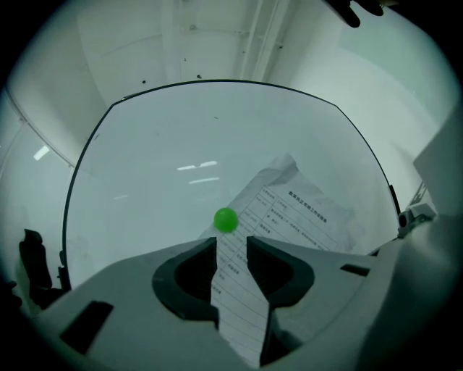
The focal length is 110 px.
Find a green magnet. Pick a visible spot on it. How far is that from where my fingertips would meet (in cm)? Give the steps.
Where the fingertips would meet: pixel (239, 235), depth ~ 11.0 cm
Green magnet: pixel (226, 219), depth ~ 13.5 cm
Ahead = object depth - fingertip depth = 13.5 - 11.0 = 2.5 cm
Right of the fingertips ~ -1.6 cm
Down from the fingertips ~ -0.9 cm
Straight-line distance = sqrt(ahead**2 + right**2 + down**2) = sqrt(2.5**2 + (-1.6)**2 + (-0.9)**2) = 3.1 cm
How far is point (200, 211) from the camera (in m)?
0.140
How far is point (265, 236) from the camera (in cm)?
13.0
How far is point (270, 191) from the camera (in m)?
0.158
